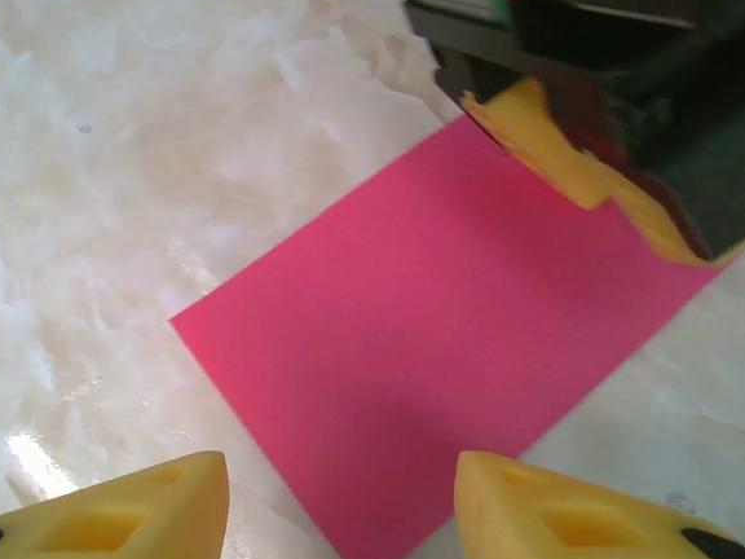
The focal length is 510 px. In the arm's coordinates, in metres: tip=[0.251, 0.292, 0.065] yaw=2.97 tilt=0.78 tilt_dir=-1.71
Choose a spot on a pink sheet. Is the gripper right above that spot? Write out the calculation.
Pink sheet: pixel (436, 320)
Going straight down, the gripper lands at: (348, 469)
Gap right in the image ≈ 0.029 m
Gap up in the image ≈ 0.045 m
Image right, in the arm's axes = (cos(yaw), sin(yaw)) = (cos(2.97), sin(2.97)) = (-0.985, 0.171)
Image up, in the arm's axes = (-sin(yaw), cos(yaw)) = (-0.171, -0.985)
Move = gap right × image right + gap up × image up = 0.029 × (-0.985, 0.171) + 0.045 × (-0.171, -0.985) = (-0.036, -0.039) m
Goal = tip + move = (0.251, 0.292) + (-0.036, -0.039) = (0.215, 0.253) m
Distance to move = √((-0.036)² + (-0.039)²) = 0.053 m
Lined up (within 0.02 m)? 0.053 ≥ 0.02, so no
